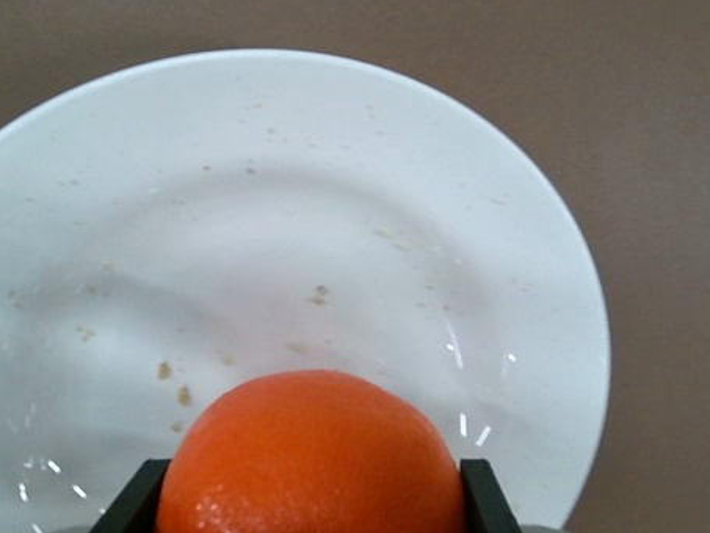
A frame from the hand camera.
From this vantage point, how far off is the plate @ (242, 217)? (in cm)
18.7 centimeters
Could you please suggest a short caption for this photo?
Gripper holding an orange fruit
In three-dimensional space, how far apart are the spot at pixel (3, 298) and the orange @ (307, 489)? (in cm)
10.8 centimeters
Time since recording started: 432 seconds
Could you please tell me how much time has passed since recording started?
432 seconds have passed since recording started.
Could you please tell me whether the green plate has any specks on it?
It has specks, but the plate is white.
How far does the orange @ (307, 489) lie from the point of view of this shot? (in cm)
12.0 centimeters
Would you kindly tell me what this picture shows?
A gripper with dark fingers holds a round orange fruit over a white plate with brownish specks, on a brown surface.
